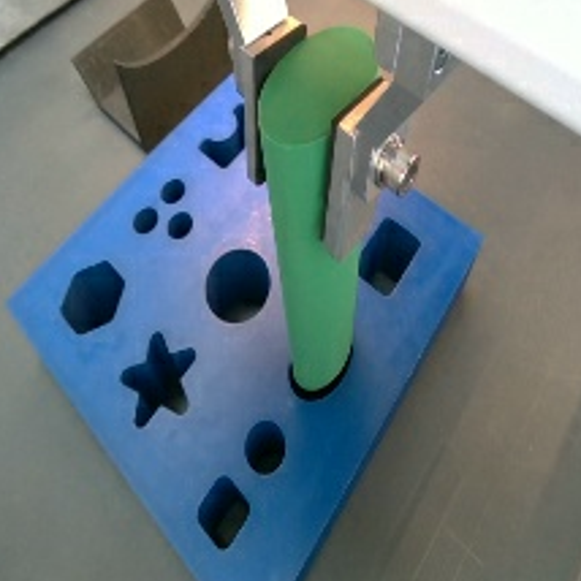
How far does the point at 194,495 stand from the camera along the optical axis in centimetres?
22.8

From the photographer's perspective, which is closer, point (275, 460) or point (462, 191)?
point (275, 460)

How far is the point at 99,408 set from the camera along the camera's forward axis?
250 mm

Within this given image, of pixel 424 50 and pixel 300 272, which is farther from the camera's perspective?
pixel 300 272

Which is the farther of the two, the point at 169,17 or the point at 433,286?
the point at 169,17

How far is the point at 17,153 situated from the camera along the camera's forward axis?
0.414m

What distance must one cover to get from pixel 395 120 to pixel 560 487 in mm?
248

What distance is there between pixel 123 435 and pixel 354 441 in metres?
0.132

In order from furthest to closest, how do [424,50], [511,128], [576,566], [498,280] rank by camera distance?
[511,128], [498,280], [576,566], [424,50]

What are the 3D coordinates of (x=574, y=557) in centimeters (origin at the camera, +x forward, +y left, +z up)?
(25.5, -16.7, -11.8)

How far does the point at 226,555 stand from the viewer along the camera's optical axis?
0.216 metres

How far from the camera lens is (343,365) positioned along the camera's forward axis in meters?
0.242

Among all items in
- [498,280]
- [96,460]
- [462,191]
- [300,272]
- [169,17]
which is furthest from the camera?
[169,17]

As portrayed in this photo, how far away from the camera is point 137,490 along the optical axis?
9.07 inches

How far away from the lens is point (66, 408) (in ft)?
0.998

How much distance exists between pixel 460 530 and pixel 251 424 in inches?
5.44

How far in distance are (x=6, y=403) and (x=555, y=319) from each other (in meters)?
0.408

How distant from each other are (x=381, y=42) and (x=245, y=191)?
22.0 cm

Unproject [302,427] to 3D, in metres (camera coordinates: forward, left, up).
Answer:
(0.241, -0.007, -0.058)

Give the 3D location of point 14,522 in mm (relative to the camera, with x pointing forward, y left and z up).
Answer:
(274, 181, -114)

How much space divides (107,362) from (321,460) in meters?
0.139

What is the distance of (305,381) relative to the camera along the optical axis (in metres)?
0.241

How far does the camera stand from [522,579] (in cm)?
25.1
